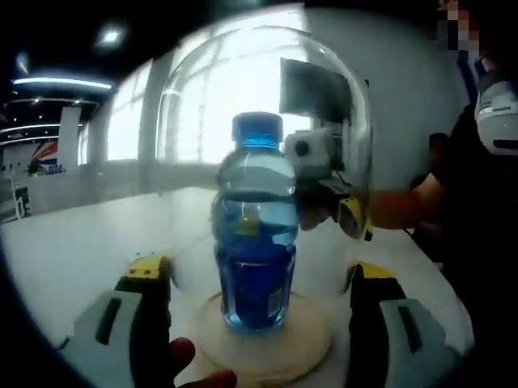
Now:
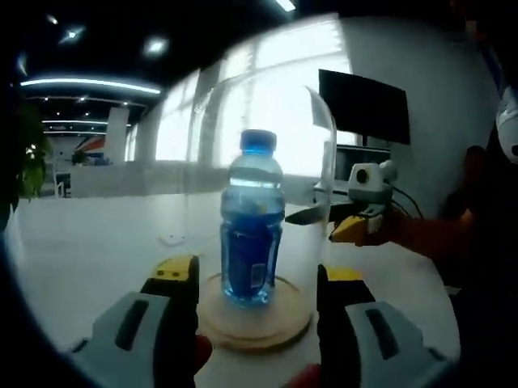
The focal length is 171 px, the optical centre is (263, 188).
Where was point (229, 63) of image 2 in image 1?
[183, 51]
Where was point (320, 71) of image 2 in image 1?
[282, 60]
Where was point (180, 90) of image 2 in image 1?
[132, 83]
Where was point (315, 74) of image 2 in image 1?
[273, 61]
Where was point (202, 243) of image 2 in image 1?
[174, 256]
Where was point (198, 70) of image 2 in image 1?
[151, 60]
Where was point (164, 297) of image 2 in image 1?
on the gripper
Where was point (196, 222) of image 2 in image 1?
[160, 229]
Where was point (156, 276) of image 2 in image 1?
on the gripper
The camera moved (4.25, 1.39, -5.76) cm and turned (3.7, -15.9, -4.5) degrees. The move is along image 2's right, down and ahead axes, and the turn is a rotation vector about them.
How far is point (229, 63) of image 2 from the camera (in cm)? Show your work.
Match in image 1: (183, 51)
Lens distortion: too large to triangulate
Depth ~ 203.9 cm
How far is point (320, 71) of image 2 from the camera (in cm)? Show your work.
Match in image 1: (282, 60)
Lens distortion: too large to triangulate
Depth ~ 79.2 cm
